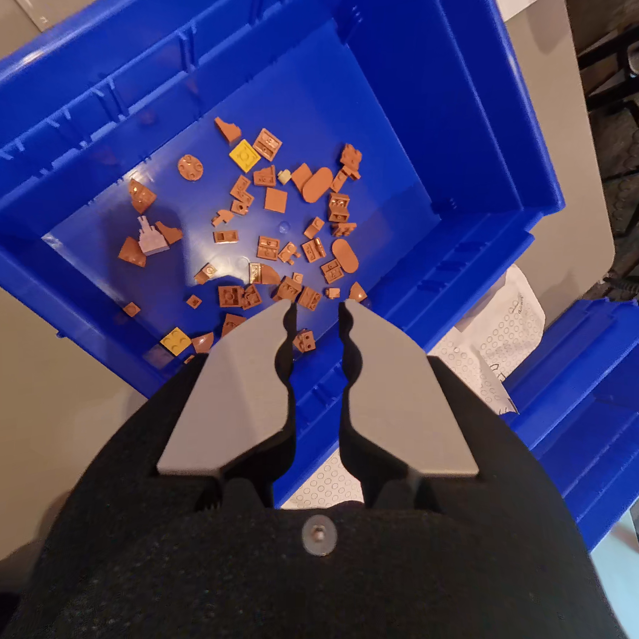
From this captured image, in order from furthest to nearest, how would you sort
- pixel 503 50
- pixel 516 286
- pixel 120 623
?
1. pixel 516 286
2. pixel 503 50
3. pixel 120 623

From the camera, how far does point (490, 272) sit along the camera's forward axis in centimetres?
20.6

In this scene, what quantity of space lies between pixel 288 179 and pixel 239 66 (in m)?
0.071

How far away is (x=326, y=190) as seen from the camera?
0.250 m

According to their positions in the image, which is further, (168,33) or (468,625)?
(168,33)

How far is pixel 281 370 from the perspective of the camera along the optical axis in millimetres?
95

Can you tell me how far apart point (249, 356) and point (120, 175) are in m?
0.184

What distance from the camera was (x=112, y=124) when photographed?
0.158m

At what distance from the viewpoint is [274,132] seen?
23.3 centimetres

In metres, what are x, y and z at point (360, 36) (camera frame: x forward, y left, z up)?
(0.231, -0.030, 0.210)

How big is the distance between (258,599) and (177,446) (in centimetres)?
3.5

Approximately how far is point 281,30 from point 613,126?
221.1 cm

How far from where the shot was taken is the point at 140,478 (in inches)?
2.36

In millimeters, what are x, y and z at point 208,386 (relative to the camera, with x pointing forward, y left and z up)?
(82, 30, -18)

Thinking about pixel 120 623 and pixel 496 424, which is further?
pixel 496 424

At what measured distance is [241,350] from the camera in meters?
0.095

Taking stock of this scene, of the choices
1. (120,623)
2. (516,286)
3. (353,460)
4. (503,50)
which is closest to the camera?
(120,623)

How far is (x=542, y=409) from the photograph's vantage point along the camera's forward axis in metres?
0.306

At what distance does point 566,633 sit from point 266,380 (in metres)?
0.070

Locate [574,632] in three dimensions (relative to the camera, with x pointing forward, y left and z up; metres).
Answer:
(0.040, -0.034, -0.042)

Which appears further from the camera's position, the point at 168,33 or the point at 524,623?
the point at 168,33

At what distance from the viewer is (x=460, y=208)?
0.899ft

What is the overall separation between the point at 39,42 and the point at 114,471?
147 millimetres
